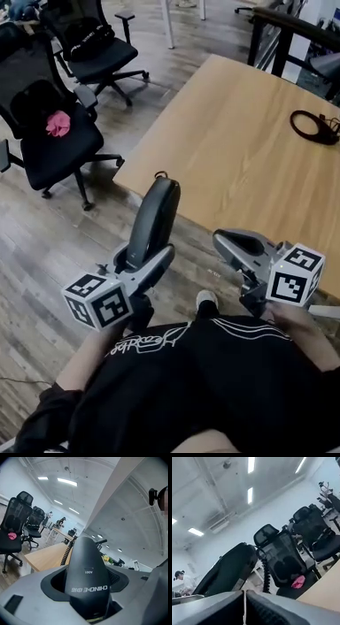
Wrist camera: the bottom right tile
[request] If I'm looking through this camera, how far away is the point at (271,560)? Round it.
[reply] Looking through the camera, the point at (271,560) is about 56 inches away.
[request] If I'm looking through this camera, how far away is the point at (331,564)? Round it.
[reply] Looking through the camera, the point at (331,564) is about 64 inches away.
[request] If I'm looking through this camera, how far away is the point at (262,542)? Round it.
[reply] Looking through the camera, the point at (262,542) is about 57 inches away.
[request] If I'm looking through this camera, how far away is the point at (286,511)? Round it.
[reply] Looking through the camera, the point at (286,511) is about 193 inches away.
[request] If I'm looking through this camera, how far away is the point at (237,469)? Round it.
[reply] Looking through the camera, the point at (237,469) is about 135 inches away.
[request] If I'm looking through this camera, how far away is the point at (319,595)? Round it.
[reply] Looking through the camera, the point at (319,595) is about 16 inches away.
